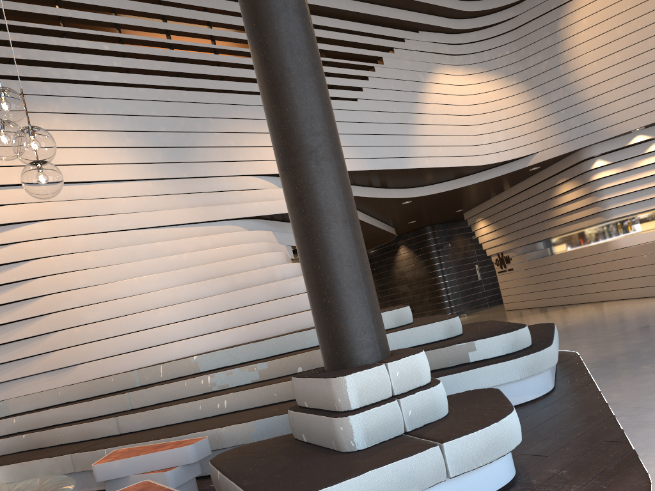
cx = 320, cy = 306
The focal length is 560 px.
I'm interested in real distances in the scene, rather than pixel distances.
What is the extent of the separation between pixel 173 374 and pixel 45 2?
4176mm

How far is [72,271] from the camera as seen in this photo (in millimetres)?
5572

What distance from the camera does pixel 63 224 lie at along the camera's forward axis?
5567mm

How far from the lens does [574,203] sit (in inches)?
414

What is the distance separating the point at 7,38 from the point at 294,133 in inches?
166

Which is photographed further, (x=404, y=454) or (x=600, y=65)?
(x=600, y=65)

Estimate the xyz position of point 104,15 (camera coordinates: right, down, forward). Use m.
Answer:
(-2.38, -3.20, 6.19)

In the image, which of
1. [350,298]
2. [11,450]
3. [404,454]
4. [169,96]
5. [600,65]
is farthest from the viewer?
[600,65]

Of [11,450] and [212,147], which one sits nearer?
[11,450]

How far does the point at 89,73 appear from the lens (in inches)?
234

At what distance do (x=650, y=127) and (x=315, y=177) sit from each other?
328 inches

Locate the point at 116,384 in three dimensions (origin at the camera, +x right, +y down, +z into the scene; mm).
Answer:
(-1932, 739, 5336)

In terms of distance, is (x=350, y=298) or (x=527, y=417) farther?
(x=527, y=417)

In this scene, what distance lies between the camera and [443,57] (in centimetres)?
966

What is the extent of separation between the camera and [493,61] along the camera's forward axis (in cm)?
994

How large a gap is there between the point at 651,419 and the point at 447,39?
27.5 ft

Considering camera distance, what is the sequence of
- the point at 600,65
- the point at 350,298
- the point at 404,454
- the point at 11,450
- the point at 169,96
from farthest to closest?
the point at 600,65 > the point at 169,96 > the point at 11,450 > the point at 350,298 > the point at 404,454

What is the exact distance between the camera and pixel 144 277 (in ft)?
18.7

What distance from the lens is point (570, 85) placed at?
9362mm

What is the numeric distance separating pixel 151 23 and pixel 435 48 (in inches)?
199

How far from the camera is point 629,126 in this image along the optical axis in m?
8.91

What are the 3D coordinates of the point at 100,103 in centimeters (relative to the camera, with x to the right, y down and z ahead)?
(-233, -214, 597)

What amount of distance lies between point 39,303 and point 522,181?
31.4 feet
